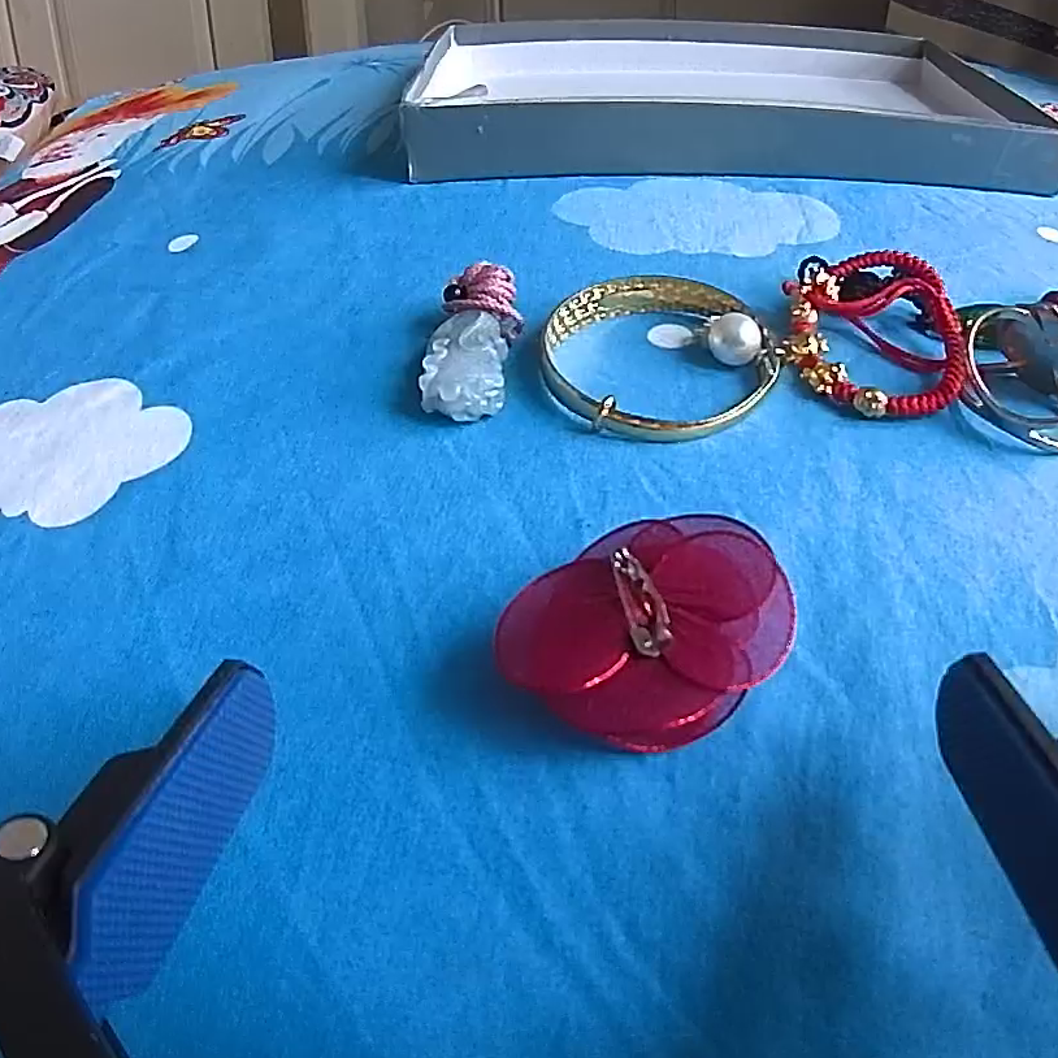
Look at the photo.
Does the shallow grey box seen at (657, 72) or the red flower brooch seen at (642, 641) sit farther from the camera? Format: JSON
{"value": "shallow grey box"}
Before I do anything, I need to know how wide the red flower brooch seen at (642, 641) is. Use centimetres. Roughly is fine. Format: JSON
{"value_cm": 4}
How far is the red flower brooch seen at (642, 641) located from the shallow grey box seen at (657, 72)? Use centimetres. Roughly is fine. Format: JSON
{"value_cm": 39}
